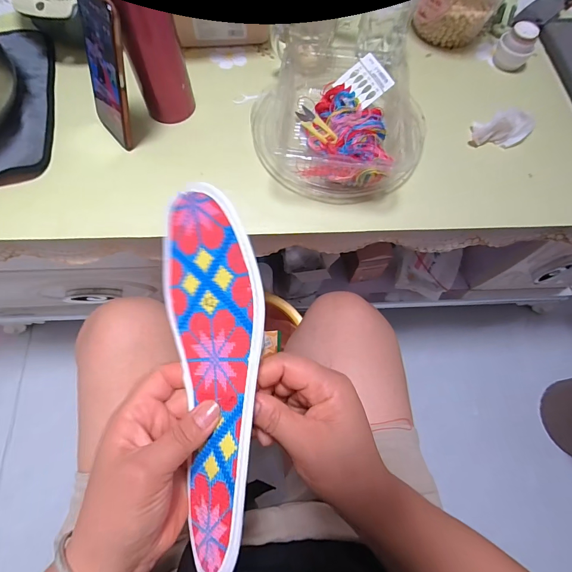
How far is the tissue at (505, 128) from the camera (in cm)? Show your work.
Edge pixels: (468, 142), (533, 120)
Actual size ≈ 9.4 cm
Apparent size = √((533 − 468)² + (142 − 120)²) = 69 px
Focal length ≈ 340 px
Distance = focal length × actual size / apparent size = 340 × 9.4 / 69 = 46.3 cm
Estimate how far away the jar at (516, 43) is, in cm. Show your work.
Edge pixels: (527, 21), (504, 71)
Actual size ≈ 8.5 cm
Apparent size = √((527 − 504)² + (71 − 21)²) = 55 px
Distance = focal length × actual size / apparent size = 340 × 8.5 / 55 = 52.5 cm
